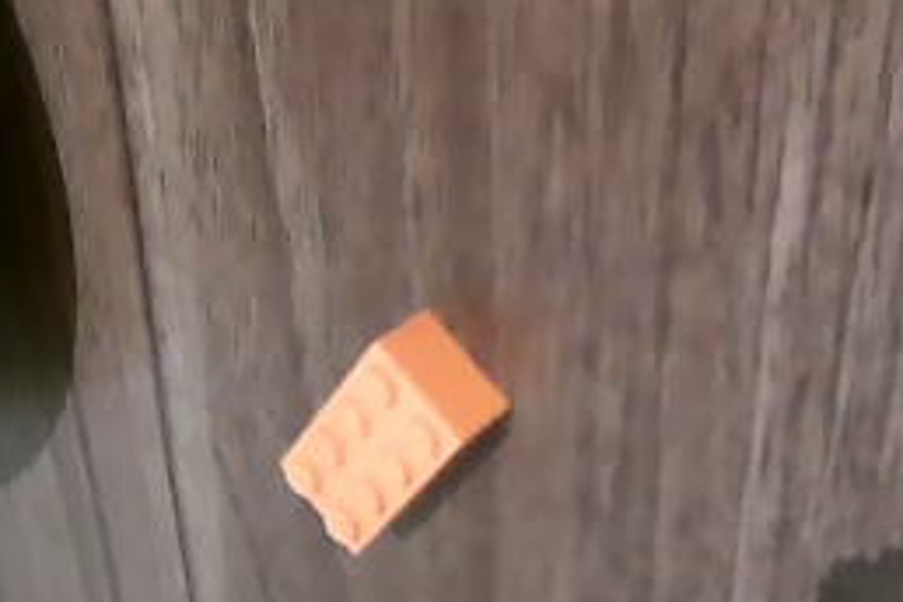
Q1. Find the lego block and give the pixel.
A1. (x=393, y=428)

